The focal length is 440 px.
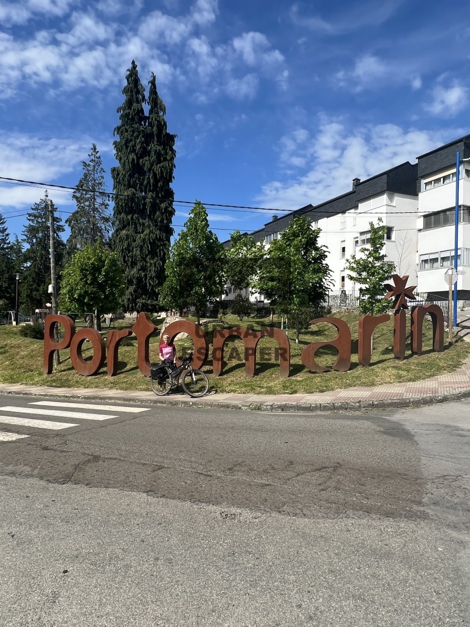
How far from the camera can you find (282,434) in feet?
24.3

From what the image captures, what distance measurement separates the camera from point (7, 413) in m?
10.1

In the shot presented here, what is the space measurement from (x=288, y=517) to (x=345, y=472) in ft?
4.70

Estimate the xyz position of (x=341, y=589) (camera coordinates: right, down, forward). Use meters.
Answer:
(0.70, 1.81, 2.90)

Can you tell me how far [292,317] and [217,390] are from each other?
25.8ft

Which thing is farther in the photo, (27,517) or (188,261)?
(188,261)

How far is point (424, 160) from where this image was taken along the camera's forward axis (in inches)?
1467

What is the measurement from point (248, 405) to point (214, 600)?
7826 mm

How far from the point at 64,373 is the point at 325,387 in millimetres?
10871

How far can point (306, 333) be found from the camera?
2373 cm

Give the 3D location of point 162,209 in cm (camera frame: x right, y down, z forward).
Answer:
(-672, -963, 4100)

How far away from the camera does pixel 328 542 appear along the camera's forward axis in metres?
3.55

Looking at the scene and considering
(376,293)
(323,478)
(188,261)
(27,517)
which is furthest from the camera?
(188,261)

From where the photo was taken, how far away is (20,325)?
111 ft

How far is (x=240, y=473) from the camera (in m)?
5.28

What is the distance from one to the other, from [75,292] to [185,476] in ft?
69.7

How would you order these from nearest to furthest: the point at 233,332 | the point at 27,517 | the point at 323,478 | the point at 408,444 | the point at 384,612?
the point at 384,612, the point at 27,517, the point at 323,478, the point at 408,444, the point at 233,332

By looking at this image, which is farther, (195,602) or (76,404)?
(76,404)

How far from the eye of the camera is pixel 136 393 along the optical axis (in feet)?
43.8

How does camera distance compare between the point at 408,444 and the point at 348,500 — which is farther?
the point at 408,444

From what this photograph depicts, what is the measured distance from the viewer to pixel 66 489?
490 centimetres

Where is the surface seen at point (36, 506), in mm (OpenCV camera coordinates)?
(-1981, 1925, 4414)

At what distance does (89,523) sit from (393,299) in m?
15.5
